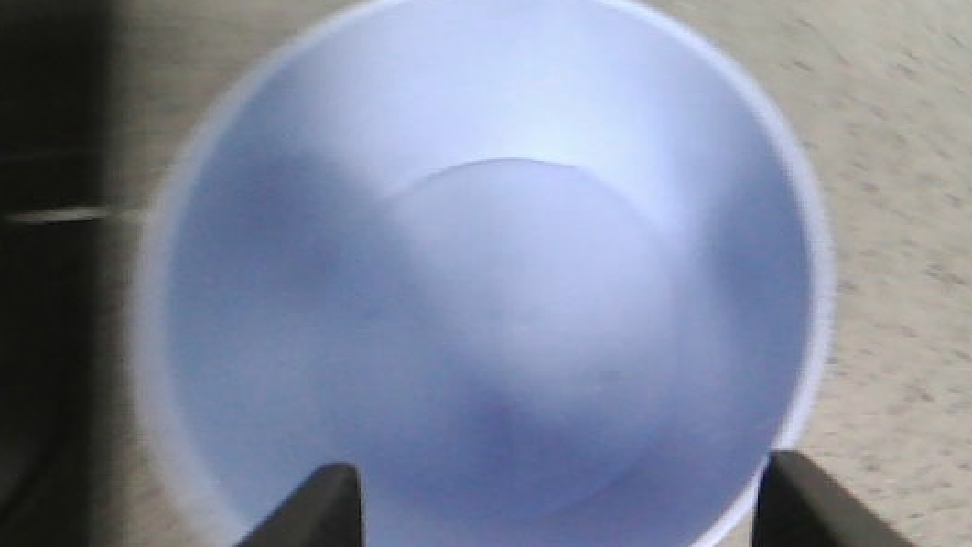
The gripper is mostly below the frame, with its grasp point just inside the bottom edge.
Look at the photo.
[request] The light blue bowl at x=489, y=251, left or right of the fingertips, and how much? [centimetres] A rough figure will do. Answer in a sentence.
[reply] To line the gripper up with the light blue bowl at x=489, y=251, it needs to move 2 centimetres left.
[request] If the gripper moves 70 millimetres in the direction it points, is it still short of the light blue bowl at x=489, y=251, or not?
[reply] yes
